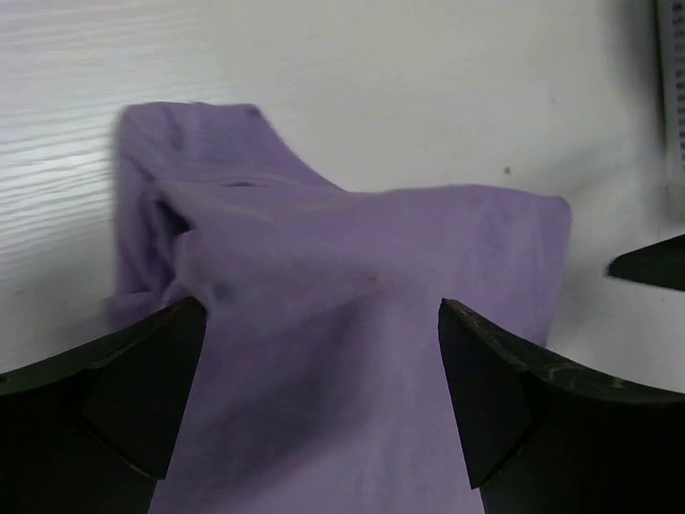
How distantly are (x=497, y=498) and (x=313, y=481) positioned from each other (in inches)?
6.02

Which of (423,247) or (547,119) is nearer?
(423,247)

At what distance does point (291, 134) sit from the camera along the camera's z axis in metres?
0.211

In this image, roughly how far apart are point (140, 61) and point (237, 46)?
44 millimetres

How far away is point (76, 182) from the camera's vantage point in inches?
6.58

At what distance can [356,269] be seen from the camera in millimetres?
224

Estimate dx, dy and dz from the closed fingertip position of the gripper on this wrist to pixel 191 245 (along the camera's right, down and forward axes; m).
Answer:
(-0.055, -0.023, 0.028)

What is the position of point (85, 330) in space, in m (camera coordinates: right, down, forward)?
(-0.104, 0.029, 0.173)

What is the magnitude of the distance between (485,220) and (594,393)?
22.6 cm

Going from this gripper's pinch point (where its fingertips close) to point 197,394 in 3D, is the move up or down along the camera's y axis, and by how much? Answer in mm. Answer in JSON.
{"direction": "down", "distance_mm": 43}

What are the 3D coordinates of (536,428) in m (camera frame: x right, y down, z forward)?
(0.037, 0.031, 0.076)

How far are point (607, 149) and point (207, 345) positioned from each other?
358mm

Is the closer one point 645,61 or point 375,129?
point 375,129

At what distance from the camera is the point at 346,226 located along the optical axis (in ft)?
0.722

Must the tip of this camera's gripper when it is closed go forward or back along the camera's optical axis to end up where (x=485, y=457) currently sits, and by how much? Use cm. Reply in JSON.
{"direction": "back", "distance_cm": 4.7}

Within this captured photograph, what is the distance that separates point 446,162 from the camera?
264mm

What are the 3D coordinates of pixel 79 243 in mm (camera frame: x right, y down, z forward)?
(-103, -7, 169)

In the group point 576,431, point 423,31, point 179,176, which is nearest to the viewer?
point 576,431

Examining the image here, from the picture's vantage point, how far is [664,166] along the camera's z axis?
0.404 meters

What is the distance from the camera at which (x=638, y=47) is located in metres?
0.363

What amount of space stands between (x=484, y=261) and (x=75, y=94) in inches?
9.62

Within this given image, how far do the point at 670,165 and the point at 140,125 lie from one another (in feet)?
1.527

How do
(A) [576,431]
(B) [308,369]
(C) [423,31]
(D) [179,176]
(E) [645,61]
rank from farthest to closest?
(E) [645,61] > (C) [423,31] > (B) [308,369] > (D) [179,176] > (A) [576,431]

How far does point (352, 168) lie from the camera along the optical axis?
23.0 cm

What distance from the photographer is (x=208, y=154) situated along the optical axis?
19.0 cm

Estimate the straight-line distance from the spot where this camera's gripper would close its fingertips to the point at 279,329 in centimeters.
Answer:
6.2

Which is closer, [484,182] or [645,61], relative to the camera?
[484,182]
